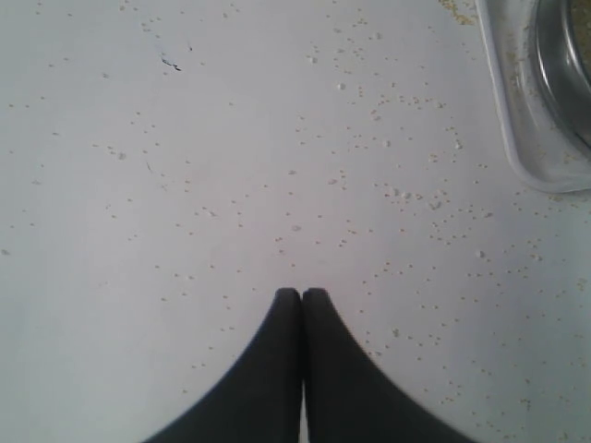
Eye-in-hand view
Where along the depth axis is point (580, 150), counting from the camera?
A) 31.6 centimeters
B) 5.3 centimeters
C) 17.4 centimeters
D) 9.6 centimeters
A)
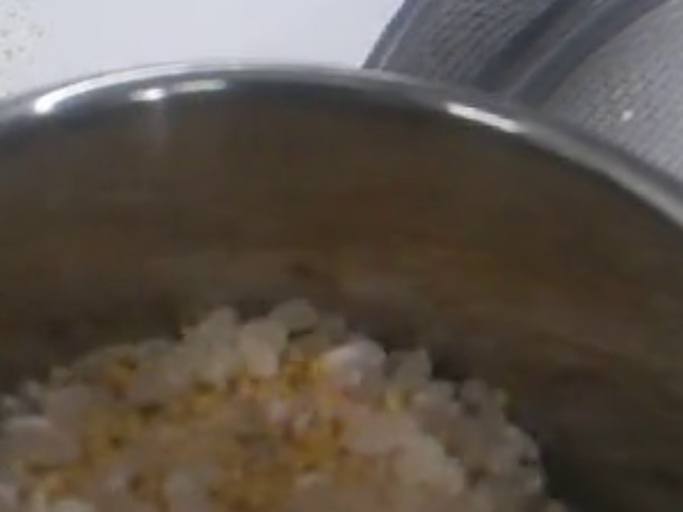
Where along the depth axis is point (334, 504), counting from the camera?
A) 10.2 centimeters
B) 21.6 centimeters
A)
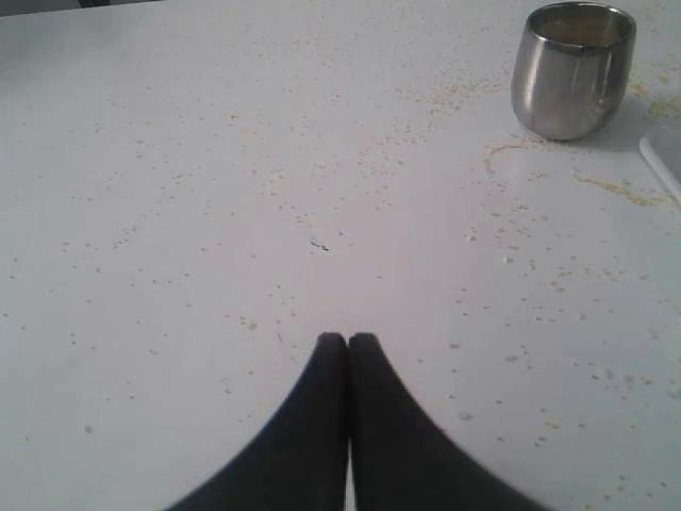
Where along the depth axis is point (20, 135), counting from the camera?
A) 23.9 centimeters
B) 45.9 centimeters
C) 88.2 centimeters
B)
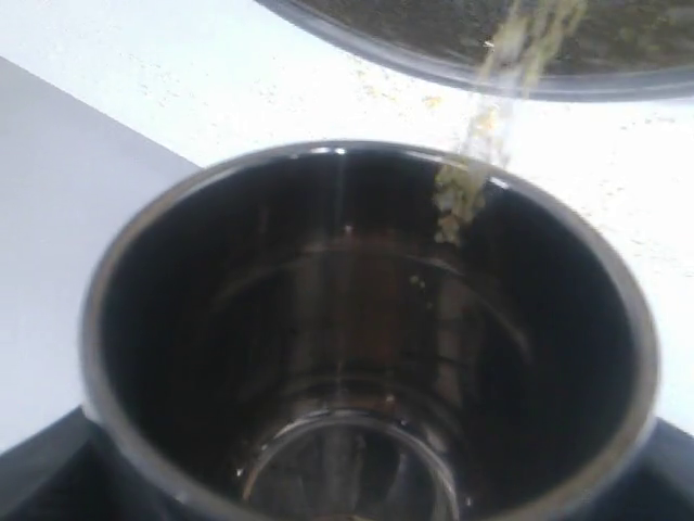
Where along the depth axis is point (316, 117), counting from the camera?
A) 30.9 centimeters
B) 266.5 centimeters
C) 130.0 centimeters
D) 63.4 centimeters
A)
